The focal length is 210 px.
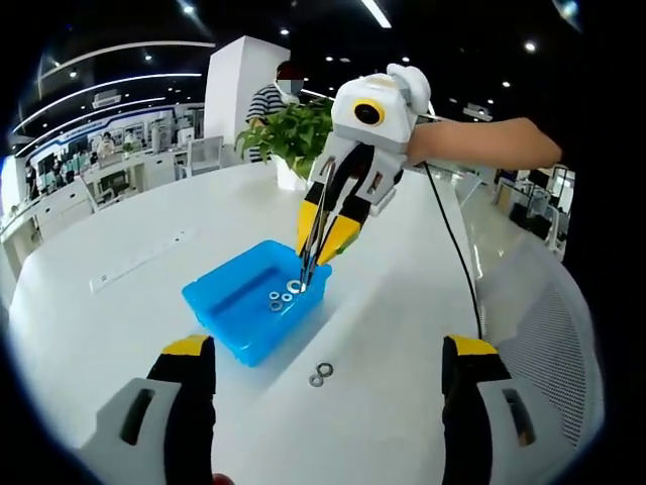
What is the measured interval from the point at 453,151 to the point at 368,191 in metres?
0.146

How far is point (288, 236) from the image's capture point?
45.3 cm

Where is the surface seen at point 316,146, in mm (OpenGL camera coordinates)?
(-34, 301, -614)

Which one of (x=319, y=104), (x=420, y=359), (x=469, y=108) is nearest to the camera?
(x=420, y=359)

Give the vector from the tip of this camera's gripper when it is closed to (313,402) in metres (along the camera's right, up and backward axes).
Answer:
(-0.018, -0.101, -0.055)

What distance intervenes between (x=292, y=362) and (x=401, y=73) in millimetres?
314

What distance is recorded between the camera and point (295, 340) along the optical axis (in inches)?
9.39

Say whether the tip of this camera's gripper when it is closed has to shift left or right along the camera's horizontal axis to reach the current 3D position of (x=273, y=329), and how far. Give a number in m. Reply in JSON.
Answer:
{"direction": "left", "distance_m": 0.060}

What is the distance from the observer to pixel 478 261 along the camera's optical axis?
2100mm

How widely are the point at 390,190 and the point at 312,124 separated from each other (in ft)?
1.598

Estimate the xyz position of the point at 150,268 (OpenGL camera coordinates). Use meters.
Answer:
(-0.331, -0.047, -0.297)

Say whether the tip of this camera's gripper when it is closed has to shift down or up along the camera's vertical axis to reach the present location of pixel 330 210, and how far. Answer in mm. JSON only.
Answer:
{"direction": "up", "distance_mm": 89}

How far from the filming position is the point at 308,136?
54.2 cm

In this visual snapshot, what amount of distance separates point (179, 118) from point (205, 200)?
5.538 meters

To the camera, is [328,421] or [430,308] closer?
[328,421]

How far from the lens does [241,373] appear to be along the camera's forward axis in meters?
0.186

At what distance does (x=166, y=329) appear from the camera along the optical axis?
8.09 inches

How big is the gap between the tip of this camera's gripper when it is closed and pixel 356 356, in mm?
137

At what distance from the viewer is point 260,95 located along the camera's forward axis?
1223 millimetres

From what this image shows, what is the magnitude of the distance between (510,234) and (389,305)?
4.423m

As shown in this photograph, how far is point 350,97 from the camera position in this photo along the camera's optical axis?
0.478 feet

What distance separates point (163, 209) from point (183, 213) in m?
0.107

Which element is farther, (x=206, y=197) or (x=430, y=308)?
(x=206, y=197)

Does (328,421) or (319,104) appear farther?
(319,104)

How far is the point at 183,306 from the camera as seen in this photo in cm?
24.7

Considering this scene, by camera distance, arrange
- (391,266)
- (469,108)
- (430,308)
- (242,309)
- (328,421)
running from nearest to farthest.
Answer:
(328,421) → (242,309) → (430,308) → (391,266) → (469,108)

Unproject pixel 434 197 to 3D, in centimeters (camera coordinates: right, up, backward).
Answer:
(52.9, 22.5, -94.5)
